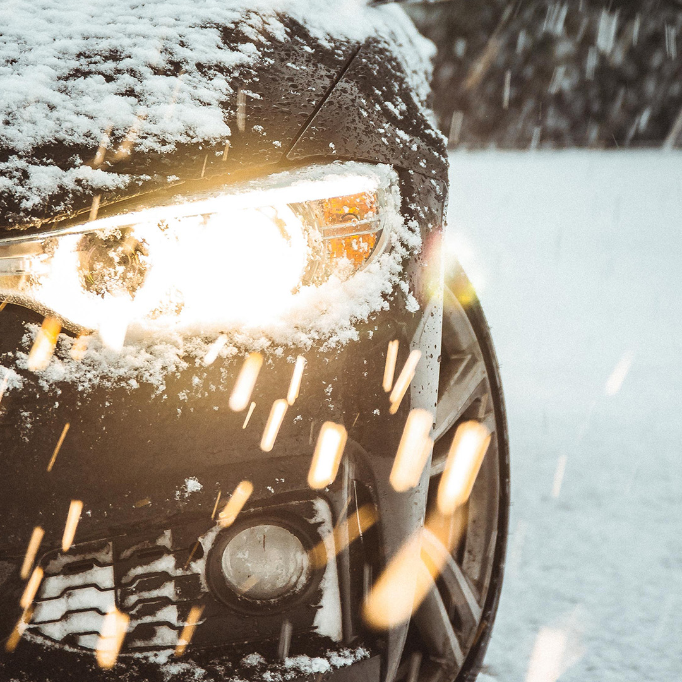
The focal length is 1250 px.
### I'm wondering how far the headlight lens at (194, 255) is from the round fog light lens at (264, 562). Roughly is fine.
Approximately 0.3 m

### The surface at (336, 116) from the surface at (220, 350), distance? Roughly is fine.
Approximately 0.3 m

### Please report the distance between the lens and the headlight lens at (194, 255). Roughly is fine.
Approximately 1.2 m

### Please tell me the depth of the round fog light lens at (264, 562) as seen from the camera. Roughly is fine.
Approximately 1.3 m

### What depth would a depth sensor at the camera report for the surface at (336, 116)? Roughly is fine.
Approximately 1.4 m

### how far away is the surface at (148, 570) from the surface at (321, 207)
Roughly is fine.
Approximately 0.4 m

